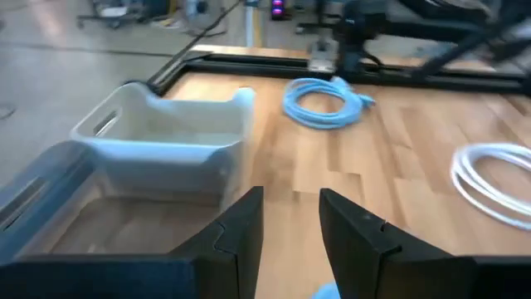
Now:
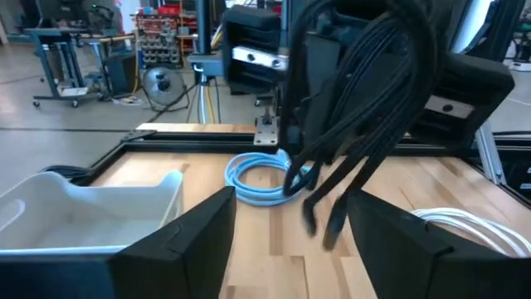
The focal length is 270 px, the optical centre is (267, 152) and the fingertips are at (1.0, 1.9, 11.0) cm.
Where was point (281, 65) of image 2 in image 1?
out of view
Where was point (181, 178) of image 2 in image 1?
[252, 95]
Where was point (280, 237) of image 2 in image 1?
[338, 156]
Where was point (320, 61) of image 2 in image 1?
out of view
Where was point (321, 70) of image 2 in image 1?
out of view
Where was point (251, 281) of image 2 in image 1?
[313, 190]
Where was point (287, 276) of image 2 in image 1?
[345, 189]
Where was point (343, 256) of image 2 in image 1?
[396, 177]
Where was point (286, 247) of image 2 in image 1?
[344, 165]
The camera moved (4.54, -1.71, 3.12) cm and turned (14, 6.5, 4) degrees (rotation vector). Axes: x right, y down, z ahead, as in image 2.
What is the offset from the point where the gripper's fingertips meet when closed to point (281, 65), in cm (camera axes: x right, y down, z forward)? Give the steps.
Same point in image 1: out of view, so can't triangulate
Estimated depth ≈ 19.6 cm
Right of the camera = (x - centre x) · depth / focal length = (281 - 267) · 19.6 / 270 = 1.0 cm
Down from the camera = (y - centre y) · depth / focal length = (65 - 152) · 19.6 / 270 = -6.3 cm
From the fingertips = (right, down, depth) - fingertips = (1.0, -6.3, 19.6) - (1.0, 1.9, 11.0) = (0.0, -8.2, 8.6) cm
Between the fingers? no
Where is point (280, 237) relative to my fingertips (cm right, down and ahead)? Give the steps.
Same point in image 1: (338, 156)
Lens distortion: small
With the camera's turn undone = (338, 156) rotated by (-14, -6.5, -4) degrees = (310, 219)
Parallax in x = 310 - 280 = 30 px
Pixels from centre = 310 - 267 = 43 px
Depth = (focal length · move right - pixels from centre · move ahead) / parallax = (270 · 4.54 - 43 · 3.12) / 30 = (1225.8 - 134.16) / 30 = 1091.64 / 30 = 36.4 cm
Right of the camera = (x - centre x) · depth / focal length = (280 - 267) · 36.4 / 270 = 1.8 cm
Down from the camera = (y - centre y) · depth / focal length = (237 - 152) · 36.4 / 270 = 11.5 cm
From the fingertips = (right, down, depth) - fingertips = (1.8, 11.5, 36.4) - (1.0, 1.9, 11.0) = (0.8, 9.6, 25.4) cm
Between the fingers? no
